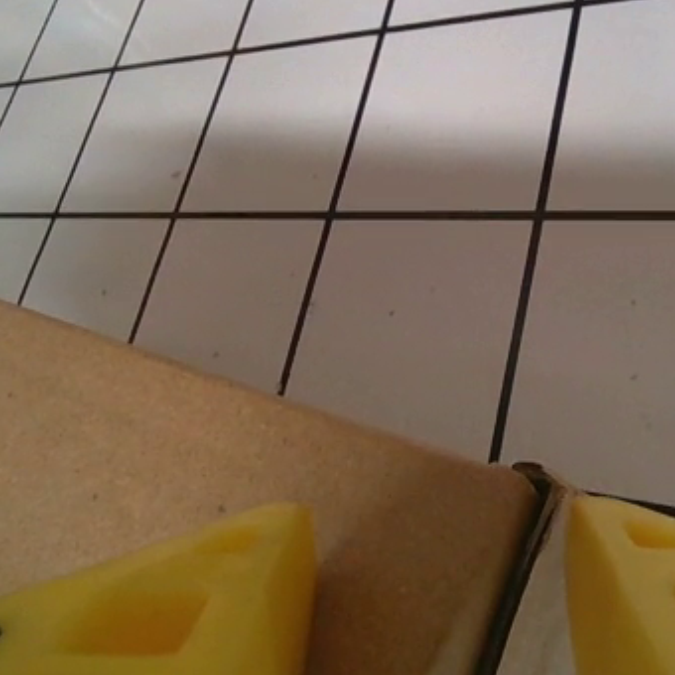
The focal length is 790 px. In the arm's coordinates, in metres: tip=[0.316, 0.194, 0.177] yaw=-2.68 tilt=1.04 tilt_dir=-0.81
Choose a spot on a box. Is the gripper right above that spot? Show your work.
Box: at (86, 425)
Spot straight below the gripper: (441, 543)
Error right in the image ~ -0.076 m
Error up in the image ~ 0.028 m
Image right, in the arm's axes = (cos(yaw), sin(yaw)) = (cos(-2.68), sin(-2.68)) = (-0.895, -0.445)
Image up, in the arm's axes = (-sin(yaw), cos(yaw)) = (0.445, -0.895)
Move = error right * image right + error up * image up = -0.076 * (-0.895, -0.445) + 0.028 * (0.445, -0.895) = (0.080, 0.009) m
Goal = tip + move = (0.316, 0.194) + (0.080, 0.009) = (0.396, 0.203) m
Distance to move = sqrt(0.080**2 + 0.009**2) = 0.081 m
Lined up (within 0.02 m)? 0.081 >= 0.02, so no
